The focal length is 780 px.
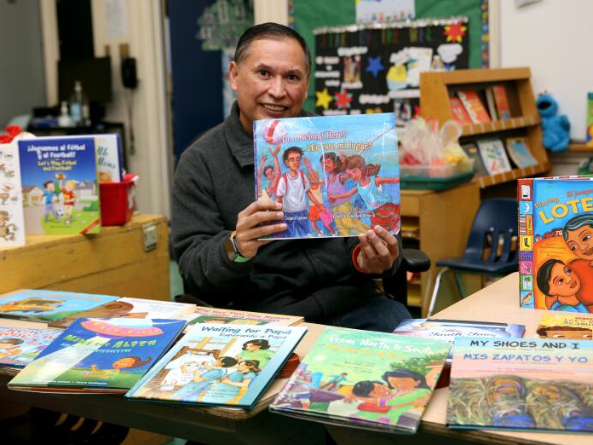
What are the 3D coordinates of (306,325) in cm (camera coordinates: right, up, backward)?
(2, -24, -182)

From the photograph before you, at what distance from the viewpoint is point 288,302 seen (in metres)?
2.27

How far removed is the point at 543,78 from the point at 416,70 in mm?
824

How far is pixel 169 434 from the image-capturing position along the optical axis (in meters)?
1.55

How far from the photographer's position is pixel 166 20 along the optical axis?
6500 mm

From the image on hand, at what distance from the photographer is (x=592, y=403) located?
1.22 m

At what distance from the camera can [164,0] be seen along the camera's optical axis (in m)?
6.47

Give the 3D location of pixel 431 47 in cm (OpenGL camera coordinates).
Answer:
(86, 112, -499)

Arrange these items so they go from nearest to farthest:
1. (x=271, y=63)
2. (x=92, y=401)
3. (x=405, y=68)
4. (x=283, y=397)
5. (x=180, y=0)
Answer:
(x=283, y=397)
(x=92, y=401)
(x=271, y=63)
(x=405, y=68)
(x=180, y=0)

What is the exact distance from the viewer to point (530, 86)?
4.59 meters

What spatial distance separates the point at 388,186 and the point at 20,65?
5.83 metres

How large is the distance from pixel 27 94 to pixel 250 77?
17.3 ft

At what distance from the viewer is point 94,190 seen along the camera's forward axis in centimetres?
254

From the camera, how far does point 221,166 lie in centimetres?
234

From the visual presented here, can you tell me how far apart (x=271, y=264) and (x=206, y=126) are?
4.45 m

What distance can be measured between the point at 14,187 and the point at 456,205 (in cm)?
227

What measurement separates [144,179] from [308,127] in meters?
4.94

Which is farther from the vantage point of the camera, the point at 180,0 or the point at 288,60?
the point at 180,0

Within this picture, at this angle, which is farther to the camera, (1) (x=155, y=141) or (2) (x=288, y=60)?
(1) (x=155, y=141)

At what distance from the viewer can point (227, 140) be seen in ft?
7.77

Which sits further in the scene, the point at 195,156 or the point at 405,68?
the point at 405,68

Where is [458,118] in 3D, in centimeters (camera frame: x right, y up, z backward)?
(87, 56, -416)

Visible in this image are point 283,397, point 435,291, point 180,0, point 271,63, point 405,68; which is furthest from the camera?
point 180,0
